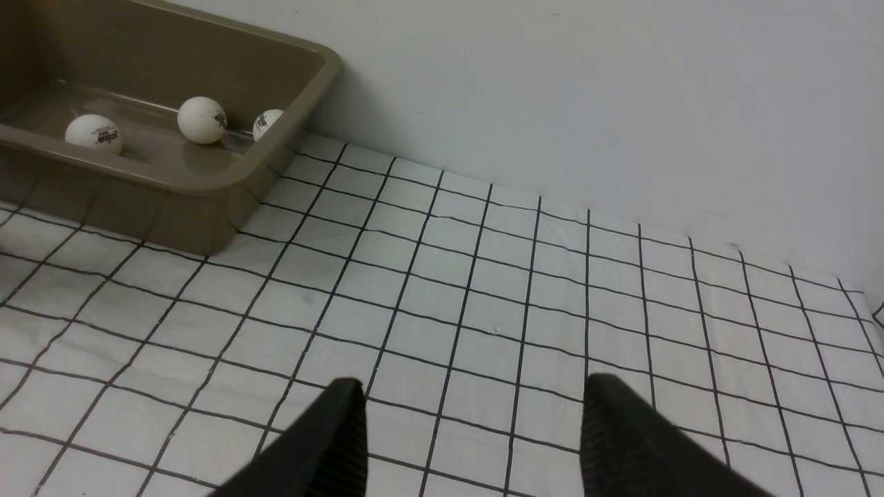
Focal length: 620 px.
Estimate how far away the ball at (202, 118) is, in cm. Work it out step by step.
Real size ≈ 3.9 cm
Edges: (202, 96), (202, 143)
Apparent size = 143 - 96 = 47 px
Depth = focal length × real size / apparent size = 620 × 3.9 / 47 = 51.4 cm
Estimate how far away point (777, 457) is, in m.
0.42
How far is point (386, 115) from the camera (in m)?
0.57
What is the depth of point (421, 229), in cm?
52.8
